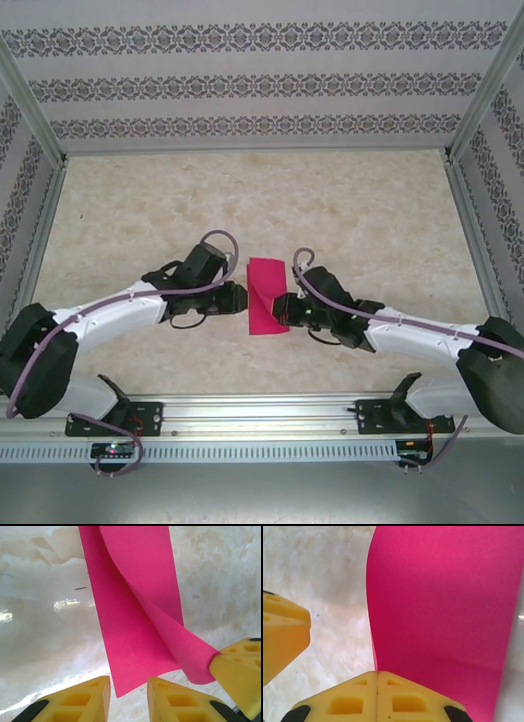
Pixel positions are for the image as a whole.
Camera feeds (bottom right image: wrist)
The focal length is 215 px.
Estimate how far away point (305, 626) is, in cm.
12.8
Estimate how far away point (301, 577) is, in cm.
26.8
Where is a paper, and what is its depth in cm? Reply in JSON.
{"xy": [452, 576], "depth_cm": 14.3}
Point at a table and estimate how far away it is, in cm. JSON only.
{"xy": [296, 538], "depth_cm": 28.5}
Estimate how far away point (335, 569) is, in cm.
22.6
